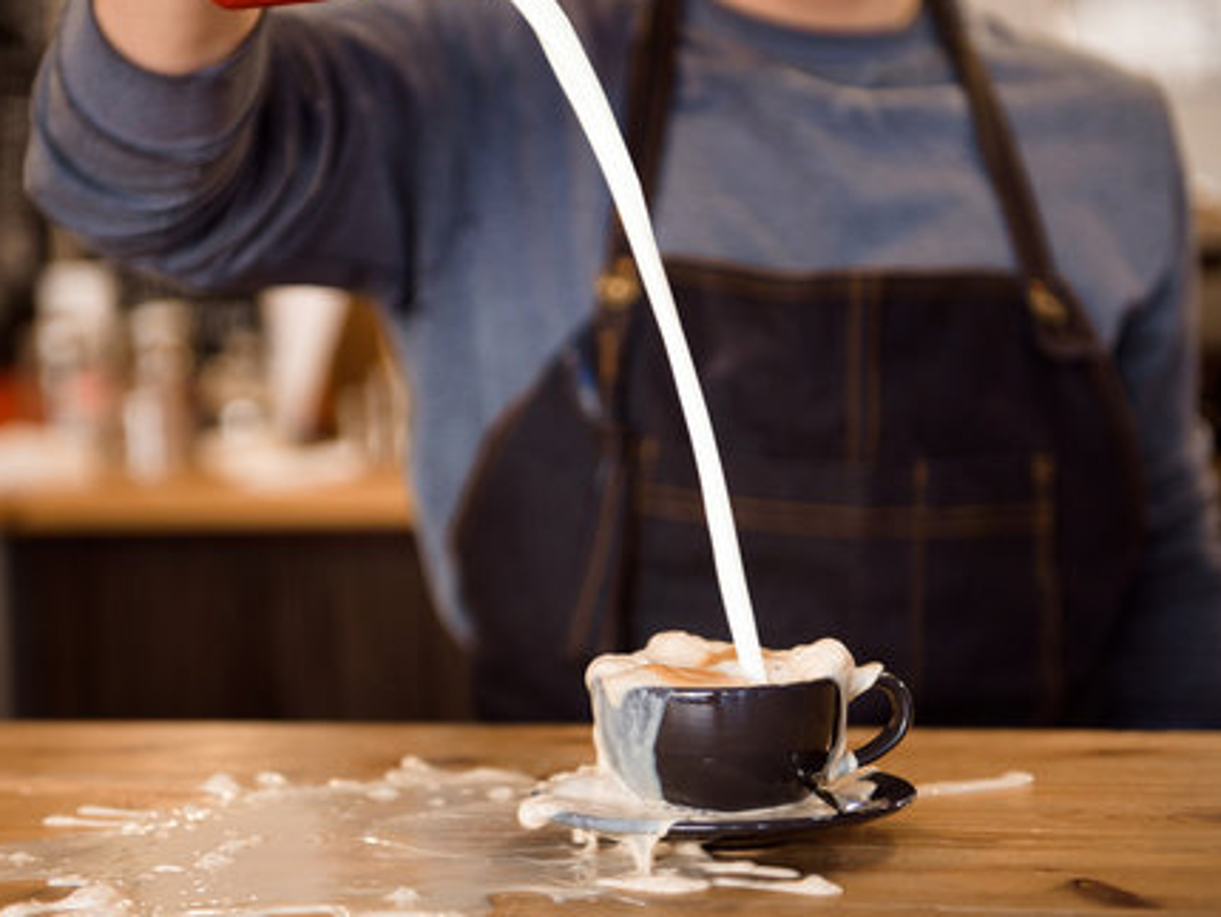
Q1. Can you estimate how long the black coffee cup is? Round it.
A1. Best guess, 12 cm.

Q2. Can you estimate how long the blurred bottle at (80, 353) is? Round it.
A2. Best guess, 20 cm.

Q3. What's the grasp width for the blurred bottle at (80, 353)? Round it.
A3. Roughly 9 cm.

Q4. So how far is the apron bib at (830, 464) from the black coffee cup at (736, 739)? Round it.
A4. Just about 40 cm.

